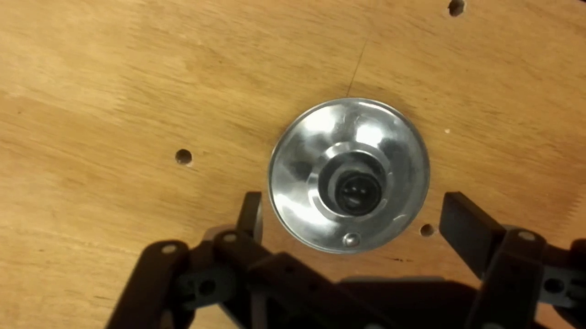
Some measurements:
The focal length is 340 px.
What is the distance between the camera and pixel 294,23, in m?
The range from the camera to pixel 294,23 is 0.173 m.

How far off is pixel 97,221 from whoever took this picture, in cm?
The estimated depth of pixel 97,221 from the camera is 20.5 cm.

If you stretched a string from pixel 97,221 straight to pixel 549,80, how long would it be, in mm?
Pixel 549,80 lies at a distance from pixel 97,221 of about 275 mm.

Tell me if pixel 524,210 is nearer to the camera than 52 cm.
Yes

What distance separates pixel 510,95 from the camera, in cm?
Pixel 510,95 has a depth from the camera of 18.9 cm.

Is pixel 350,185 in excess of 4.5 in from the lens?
Yes

